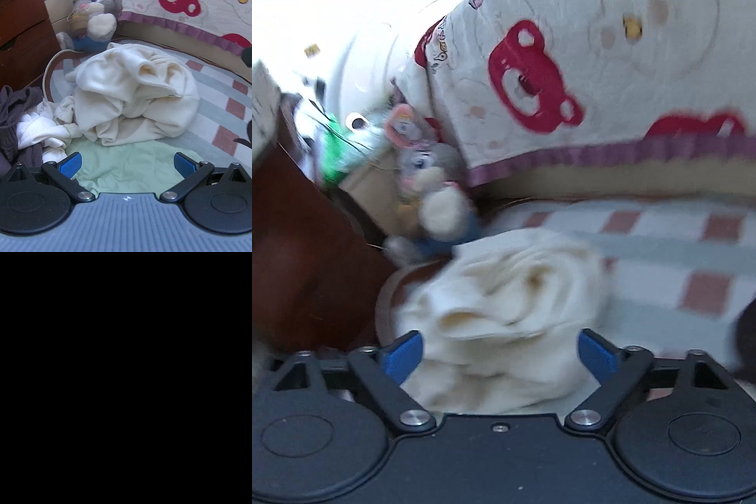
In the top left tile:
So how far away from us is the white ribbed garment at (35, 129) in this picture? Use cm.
23.1 cm
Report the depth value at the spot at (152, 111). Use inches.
12.9 in
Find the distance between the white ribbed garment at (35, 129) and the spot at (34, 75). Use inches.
12.7 in
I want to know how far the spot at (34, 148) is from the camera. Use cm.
22.2 cm
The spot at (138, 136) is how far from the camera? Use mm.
324 mm
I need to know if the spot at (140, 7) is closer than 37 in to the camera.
yes
